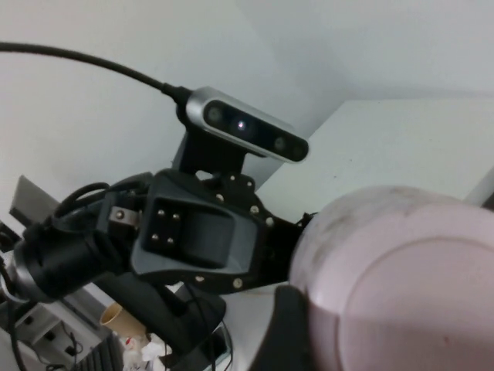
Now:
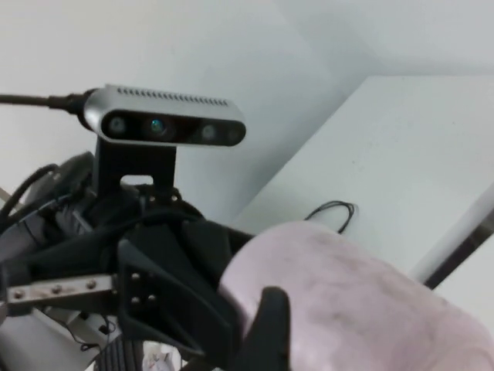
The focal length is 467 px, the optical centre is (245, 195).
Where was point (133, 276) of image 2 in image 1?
moved
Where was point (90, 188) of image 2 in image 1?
moved
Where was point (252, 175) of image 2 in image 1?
hidden
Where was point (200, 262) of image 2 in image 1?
moved
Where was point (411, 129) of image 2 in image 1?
[392, 144]
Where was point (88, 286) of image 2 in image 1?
moved
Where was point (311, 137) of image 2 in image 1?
hidden
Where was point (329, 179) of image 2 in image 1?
[313, 192]
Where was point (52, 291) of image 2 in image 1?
moved
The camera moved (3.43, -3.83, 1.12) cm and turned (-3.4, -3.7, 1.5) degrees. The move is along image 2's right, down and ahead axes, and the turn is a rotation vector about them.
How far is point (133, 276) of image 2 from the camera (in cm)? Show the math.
In image 1: it moved, so can't triangulate
Depth ≈ 20.8 cm
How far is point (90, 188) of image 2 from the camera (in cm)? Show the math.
In image 1: it moved, so can't triangulate
Depth ≈ 29.5 cm
